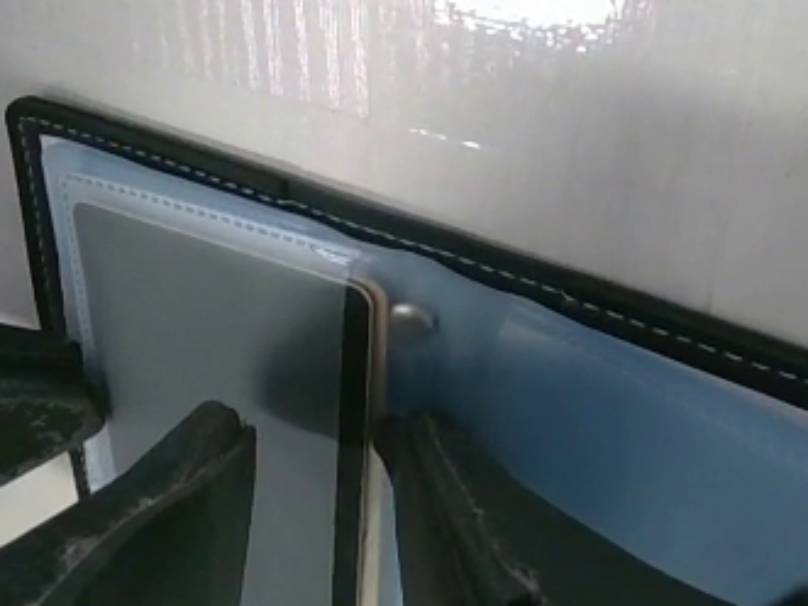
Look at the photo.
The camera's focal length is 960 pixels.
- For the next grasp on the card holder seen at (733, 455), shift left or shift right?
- right
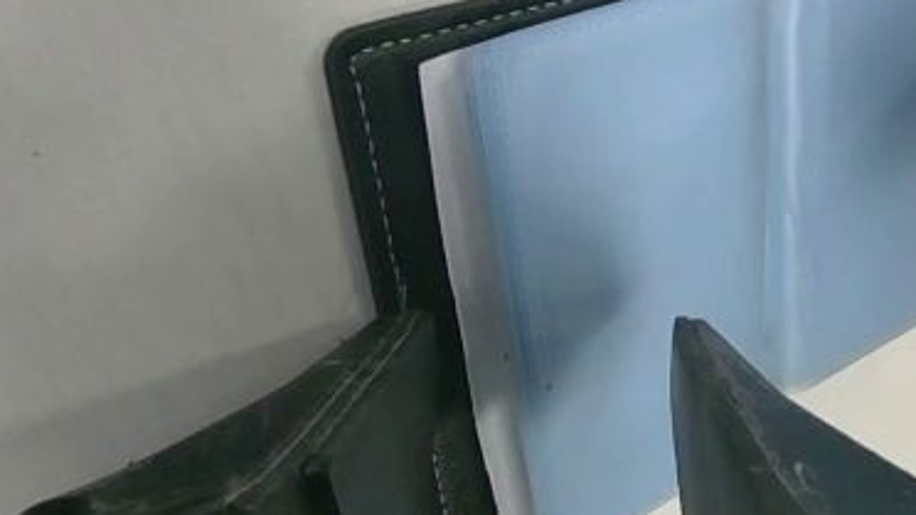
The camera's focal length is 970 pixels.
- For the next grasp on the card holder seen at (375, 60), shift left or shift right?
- left
